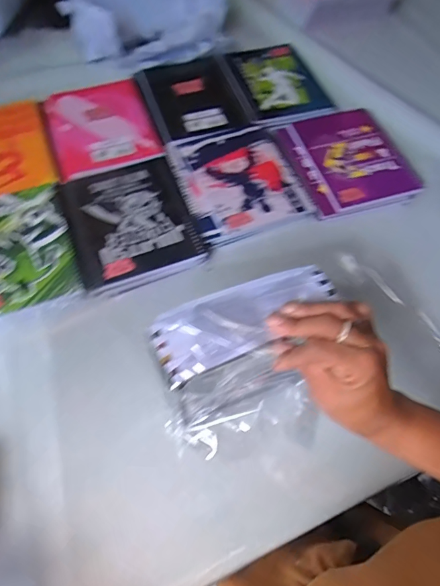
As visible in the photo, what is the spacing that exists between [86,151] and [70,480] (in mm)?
474

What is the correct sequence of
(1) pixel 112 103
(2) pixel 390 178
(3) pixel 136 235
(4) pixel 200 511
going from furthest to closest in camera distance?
1. (1) pixel 112 103
2. (2) pixel 390 178
3. (3) pixel 136 235
4. (4) pixel 200 511

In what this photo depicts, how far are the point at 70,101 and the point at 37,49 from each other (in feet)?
0.787

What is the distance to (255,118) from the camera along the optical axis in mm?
704

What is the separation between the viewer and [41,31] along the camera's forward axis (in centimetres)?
84.5

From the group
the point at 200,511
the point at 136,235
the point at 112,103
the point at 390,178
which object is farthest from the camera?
the point at 112,103

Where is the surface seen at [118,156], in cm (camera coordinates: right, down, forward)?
(-16.0, -21.5, 64.6)

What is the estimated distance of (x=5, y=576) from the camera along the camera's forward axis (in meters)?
0.407

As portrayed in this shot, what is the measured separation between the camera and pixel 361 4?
821mm

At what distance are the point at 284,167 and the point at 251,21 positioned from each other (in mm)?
485

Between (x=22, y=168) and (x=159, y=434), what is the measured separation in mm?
445

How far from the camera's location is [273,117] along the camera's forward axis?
69.8 centimetres

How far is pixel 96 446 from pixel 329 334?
306mm

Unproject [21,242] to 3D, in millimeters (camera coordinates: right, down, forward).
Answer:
(-269, -69, 557)

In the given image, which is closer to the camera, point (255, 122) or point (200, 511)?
point (200, 511)

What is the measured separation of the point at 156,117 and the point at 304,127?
0.249 metres

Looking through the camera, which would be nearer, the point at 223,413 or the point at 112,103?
the point at 223,413

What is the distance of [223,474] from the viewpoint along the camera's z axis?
45.3 cm

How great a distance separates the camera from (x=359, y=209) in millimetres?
612

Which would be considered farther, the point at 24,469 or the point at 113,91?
the point at 113,91

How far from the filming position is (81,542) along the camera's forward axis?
42.9cm

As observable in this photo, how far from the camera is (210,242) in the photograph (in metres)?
0.582

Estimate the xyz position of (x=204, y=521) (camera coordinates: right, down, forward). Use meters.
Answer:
(-0.017, 0.243, 0.438)
